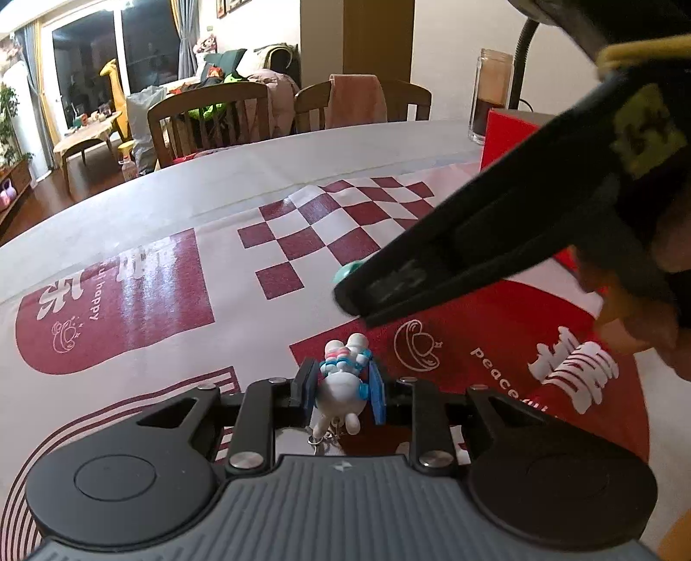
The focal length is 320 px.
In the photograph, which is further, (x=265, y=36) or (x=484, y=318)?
(x=265, y=36)

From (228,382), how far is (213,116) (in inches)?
61.08

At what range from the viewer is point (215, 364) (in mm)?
177

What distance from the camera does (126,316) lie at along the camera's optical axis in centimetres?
20.1

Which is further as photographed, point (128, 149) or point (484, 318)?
point (128, 149)

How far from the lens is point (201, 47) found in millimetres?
3047

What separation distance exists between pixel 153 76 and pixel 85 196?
2276mm

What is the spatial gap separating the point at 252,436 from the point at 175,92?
2655 mm

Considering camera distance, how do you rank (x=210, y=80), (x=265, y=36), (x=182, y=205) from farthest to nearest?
(x=265, y=36), (x=210, y=80), (x=182, y=205)

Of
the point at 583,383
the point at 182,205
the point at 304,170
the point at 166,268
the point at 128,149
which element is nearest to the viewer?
the point at 583,383

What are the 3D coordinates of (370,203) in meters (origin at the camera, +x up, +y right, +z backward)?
(0.077, 0.027, -0.286)

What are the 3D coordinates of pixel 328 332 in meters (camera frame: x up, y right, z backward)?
(-0.027, -0.007, -0.197)

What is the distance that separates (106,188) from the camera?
2.049m

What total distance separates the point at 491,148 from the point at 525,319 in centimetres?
17.5

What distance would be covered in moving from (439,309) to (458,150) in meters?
0.355

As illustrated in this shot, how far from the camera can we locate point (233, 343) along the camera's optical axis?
189 mm

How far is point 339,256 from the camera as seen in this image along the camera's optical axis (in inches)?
9.63

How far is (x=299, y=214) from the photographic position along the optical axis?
28.9 cm

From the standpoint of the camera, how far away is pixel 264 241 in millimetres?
266

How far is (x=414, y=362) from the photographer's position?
17.7 cm

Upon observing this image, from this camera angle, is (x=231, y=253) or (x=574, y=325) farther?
(x=231, y=253)

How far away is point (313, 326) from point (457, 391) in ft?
0.310

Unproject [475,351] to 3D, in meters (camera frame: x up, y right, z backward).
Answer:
(-0.038, 0.080, -0.179)
